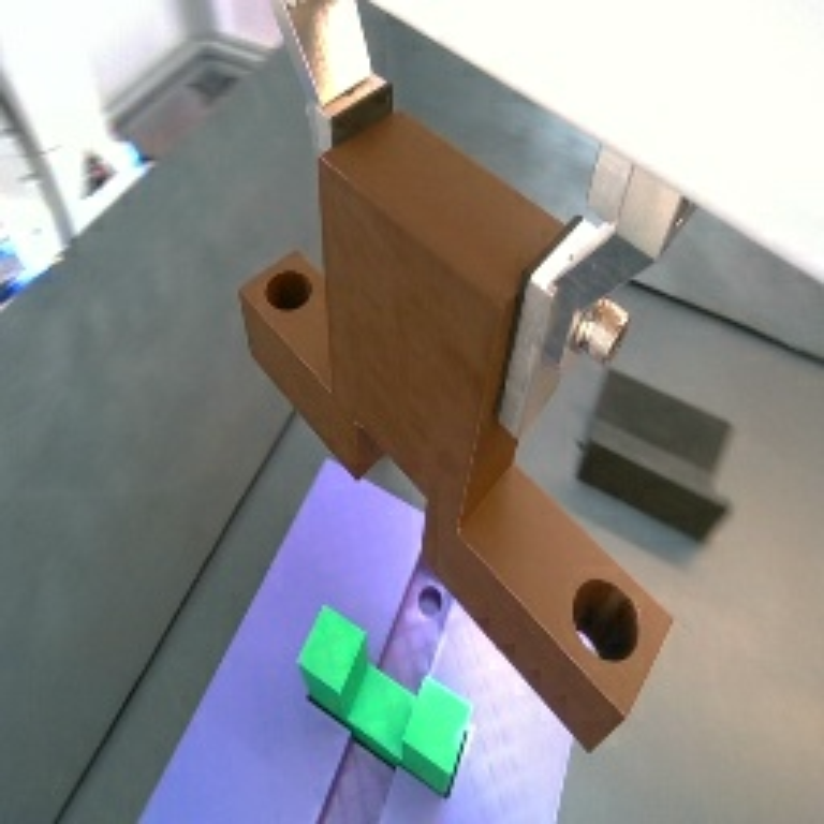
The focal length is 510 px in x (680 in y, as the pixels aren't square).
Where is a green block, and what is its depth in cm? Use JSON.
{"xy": [439, 722], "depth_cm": 28.1}
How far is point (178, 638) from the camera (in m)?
0.409
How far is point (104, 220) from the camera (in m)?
0.395
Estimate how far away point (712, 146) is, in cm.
6.3
